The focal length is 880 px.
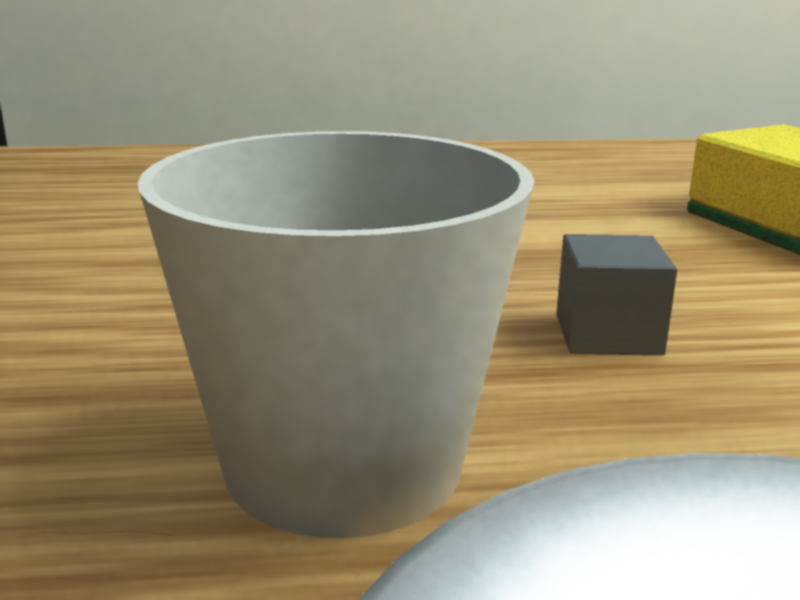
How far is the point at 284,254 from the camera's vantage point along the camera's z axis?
162 millimetres

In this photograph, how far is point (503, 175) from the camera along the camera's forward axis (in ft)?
0.691

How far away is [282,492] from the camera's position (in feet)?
0.645

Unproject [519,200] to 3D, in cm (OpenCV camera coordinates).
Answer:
(2.5, -2.0, 18.1)

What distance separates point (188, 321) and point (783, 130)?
0.349 metres

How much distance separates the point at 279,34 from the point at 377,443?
1.657 ft

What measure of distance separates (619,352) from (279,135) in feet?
0.435

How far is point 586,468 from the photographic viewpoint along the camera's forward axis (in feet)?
0.633

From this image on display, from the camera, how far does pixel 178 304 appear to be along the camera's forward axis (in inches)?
7.39

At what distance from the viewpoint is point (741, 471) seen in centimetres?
19.5

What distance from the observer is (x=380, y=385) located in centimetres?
17.9

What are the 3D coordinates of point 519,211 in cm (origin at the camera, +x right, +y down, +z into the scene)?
(2.5, -1.8, 18.2)

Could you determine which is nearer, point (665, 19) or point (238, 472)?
point (238, 472)

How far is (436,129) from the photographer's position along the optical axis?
2.205 feet

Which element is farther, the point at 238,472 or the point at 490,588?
the point at 238,472

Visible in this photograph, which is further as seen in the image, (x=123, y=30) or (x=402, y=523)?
(x=123, y=30)

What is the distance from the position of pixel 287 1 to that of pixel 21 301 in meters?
0.373

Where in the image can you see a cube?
[615,294]
